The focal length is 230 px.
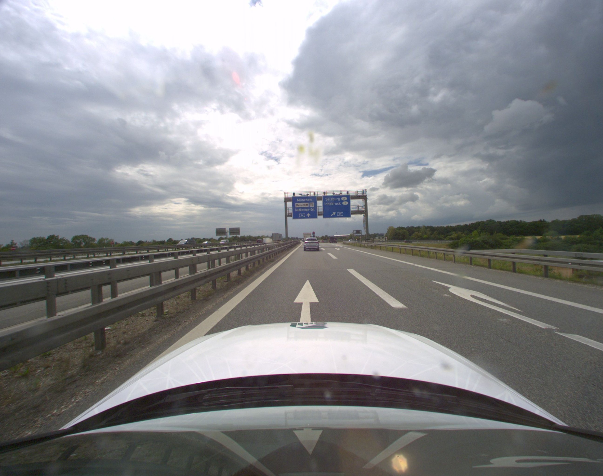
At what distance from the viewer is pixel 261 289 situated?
6.61 metres

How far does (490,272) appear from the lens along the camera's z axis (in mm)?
9185

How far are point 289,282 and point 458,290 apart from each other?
500 cm

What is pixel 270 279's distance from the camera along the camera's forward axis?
8.33 metres

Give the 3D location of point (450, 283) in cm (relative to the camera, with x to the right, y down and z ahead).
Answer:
(454, 146, 706)

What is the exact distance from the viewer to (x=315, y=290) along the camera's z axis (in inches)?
256

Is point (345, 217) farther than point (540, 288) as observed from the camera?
Yes

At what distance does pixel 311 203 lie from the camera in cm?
4232

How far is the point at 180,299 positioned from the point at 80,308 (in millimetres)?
3517

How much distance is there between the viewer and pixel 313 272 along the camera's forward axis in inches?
385

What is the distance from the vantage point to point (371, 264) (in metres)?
12.7

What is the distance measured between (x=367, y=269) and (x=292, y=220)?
32562mm

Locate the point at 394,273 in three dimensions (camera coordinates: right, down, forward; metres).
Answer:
(3.69, 1.51, 9.35)

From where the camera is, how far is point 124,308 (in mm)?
3248

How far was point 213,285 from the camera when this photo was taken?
7.25 metres

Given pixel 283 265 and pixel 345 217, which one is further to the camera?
pixel 345 217

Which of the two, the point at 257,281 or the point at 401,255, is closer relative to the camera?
the point at 257,281

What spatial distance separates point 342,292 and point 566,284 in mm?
6848

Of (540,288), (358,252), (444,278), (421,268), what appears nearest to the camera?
(540,288)

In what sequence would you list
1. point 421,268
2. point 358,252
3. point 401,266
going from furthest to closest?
point 358,252 > point 401,266 > point 421,268

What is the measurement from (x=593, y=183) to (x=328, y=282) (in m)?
9.15

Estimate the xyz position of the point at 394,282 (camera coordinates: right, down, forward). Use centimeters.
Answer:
(291, 149, 738)

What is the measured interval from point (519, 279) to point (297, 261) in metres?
10.6
